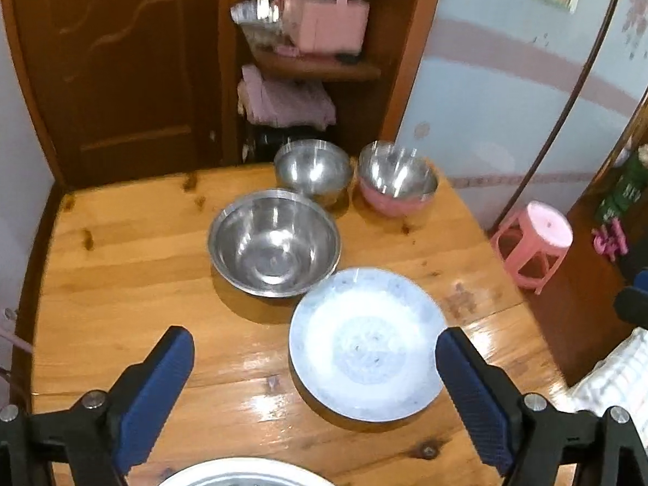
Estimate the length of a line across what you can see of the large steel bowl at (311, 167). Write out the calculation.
Real size ≈ 11.0 cm
Edge pixels: (278, 151), (347, 184)
Size in pixels = √((347 − 278)² + (184 − 151)²) = 76 px
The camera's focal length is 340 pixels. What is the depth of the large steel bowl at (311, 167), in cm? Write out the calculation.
Depth = focal length × real size ÷ size in pixels = 340 × 11.0 ÷ 76 = 49.2 cm
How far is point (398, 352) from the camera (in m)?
0.354
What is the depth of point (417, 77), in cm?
72.5
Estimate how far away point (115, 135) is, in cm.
124.6
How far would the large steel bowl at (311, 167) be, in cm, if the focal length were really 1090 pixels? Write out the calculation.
Depth = focal length × real size ÷ size in pixels = 1090 × 11.0 ÷ 76 = 157.8 cm
